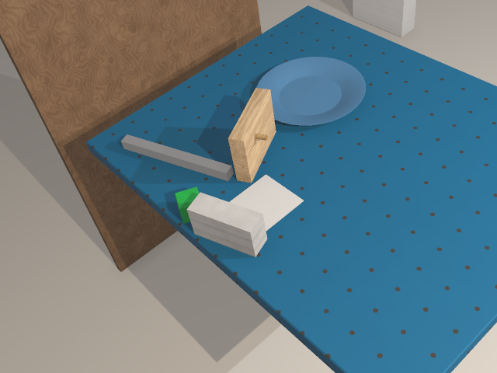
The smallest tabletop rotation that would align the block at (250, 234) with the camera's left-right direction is 30°.
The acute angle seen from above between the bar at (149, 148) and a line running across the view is 29°.
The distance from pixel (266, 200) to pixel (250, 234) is 13 cm.
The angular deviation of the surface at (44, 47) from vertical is 0°.
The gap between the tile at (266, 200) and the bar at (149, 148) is 4 cm.
